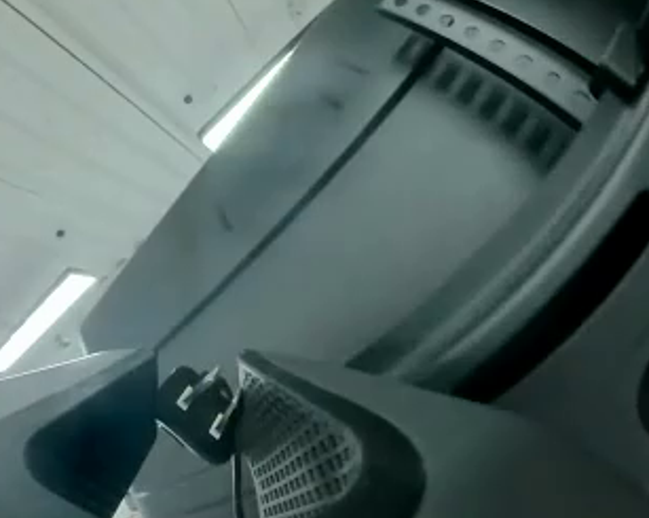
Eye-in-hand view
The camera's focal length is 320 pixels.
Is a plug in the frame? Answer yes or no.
yes
